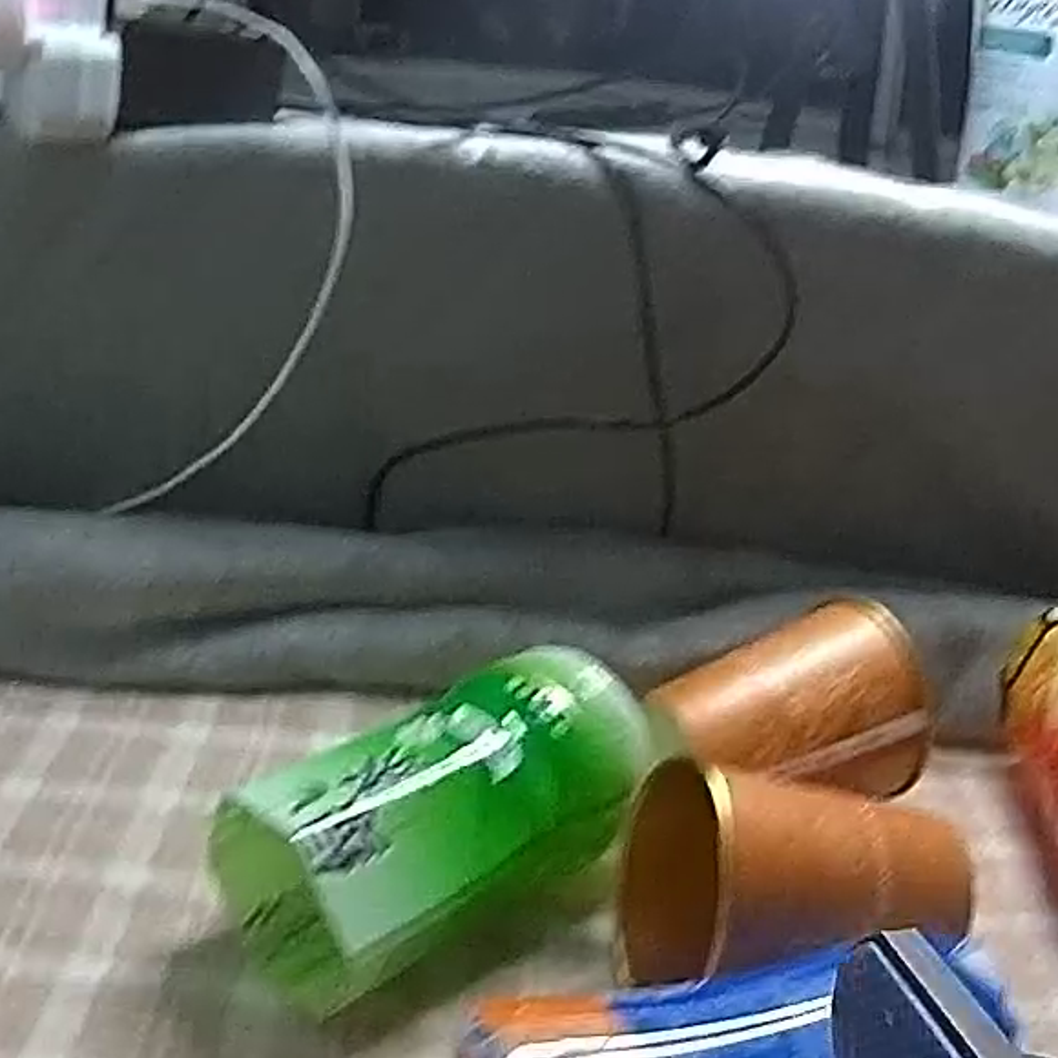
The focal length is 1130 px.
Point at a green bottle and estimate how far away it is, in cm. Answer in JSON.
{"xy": [362, 854], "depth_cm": 25.5}
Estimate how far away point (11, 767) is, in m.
0.357
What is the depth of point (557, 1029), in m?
0.198
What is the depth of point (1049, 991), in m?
0.278
